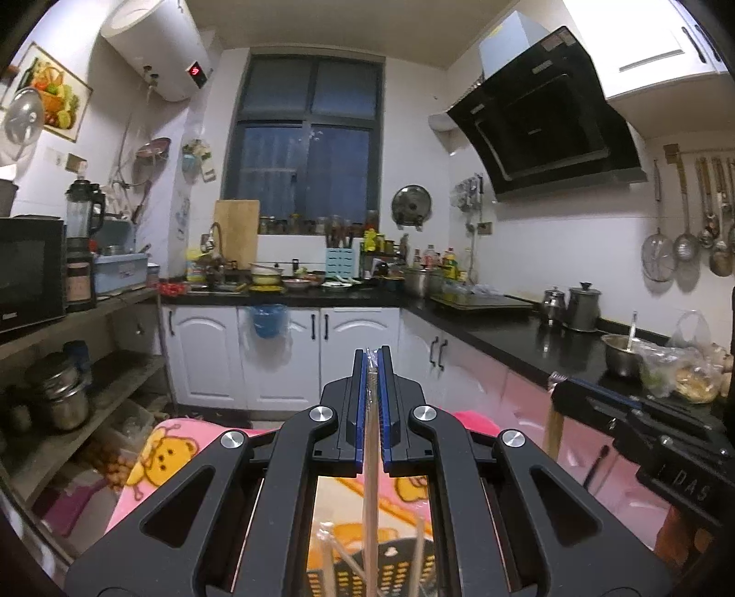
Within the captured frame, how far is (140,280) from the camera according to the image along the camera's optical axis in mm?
1013

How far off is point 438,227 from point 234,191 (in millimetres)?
1518

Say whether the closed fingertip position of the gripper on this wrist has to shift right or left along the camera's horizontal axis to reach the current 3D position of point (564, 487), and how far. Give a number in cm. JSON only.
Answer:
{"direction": "right", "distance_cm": 4.7}

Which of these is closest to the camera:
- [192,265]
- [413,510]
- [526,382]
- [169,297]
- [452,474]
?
[452,474]

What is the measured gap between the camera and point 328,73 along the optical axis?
1.812 metres

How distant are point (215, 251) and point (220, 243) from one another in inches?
2.66

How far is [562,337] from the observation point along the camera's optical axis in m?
0.739

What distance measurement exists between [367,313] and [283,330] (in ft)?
1.375

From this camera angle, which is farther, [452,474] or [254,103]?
[254,103]

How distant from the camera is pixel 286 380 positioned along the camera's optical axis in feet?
4.514

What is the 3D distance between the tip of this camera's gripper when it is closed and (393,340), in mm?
1346

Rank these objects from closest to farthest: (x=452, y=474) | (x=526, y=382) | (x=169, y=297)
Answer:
(x=452, y=474)
(x=526, y=382)
(x=169, y=297)

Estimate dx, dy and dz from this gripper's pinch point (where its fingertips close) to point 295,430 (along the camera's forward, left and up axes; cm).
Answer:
(-6.3, 1.9, -0.3)

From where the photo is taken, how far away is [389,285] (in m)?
1.681

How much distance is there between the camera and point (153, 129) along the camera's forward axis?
117.5 cm

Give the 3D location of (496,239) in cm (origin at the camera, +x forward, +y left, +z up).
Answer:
(150.9, -74.9, 30.9)

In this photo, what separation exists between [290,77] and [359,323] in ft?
6.640

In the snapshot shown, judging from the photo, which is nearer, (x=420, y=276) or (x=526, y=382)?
(x=526, y=382)

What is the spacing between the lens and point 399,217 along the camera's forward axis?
6.355ft

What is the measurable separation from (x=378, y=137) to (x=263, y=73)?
115.3 cm

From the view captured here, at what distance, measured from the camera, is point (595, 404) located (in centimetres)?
9.3

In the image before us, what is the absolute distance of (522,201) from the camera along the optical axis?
1.279m

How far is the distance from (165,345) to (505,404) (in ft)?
4.947

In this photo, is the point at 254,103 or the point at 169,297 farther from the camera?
the point at 254,103

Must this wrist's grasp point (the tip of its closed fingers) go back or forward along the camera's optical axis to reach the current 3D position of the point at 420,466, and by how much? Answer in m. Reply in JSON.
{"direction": "back", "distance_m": 0.067}

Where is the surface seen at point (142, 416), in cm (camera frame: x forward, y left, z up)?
(81.3, 93.9, -51.8)

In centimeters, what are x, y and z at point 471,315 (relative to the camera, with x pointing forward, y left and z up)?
(104.8, -40.4, -9.0)
